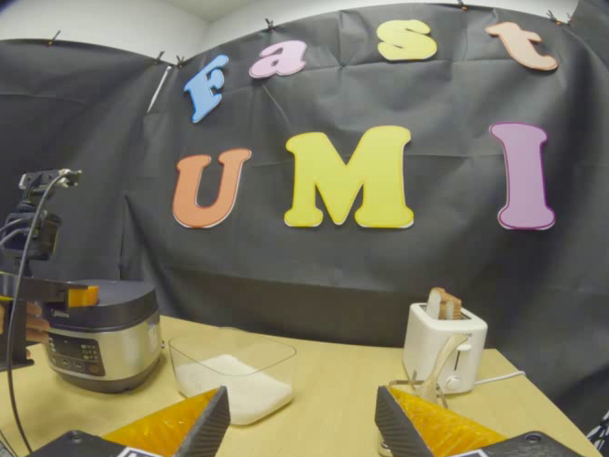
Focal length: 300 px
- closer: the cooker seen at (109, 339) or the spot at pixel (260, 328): the cooker seen at (109, 339)
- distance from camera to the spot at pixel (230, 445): 301 millimetres
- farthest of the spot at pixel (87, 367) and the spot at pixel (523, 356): the spot at pixel (523, 356)
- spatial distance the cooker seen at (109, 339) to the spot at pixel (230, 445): 273 millimetres
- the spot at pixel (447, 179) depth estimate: 676 millimetres
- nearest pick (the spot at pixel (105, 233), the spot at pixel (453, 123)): the spot at pixel (453, 123)
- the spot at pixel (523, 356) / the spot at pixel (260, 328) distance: 780 millimetres
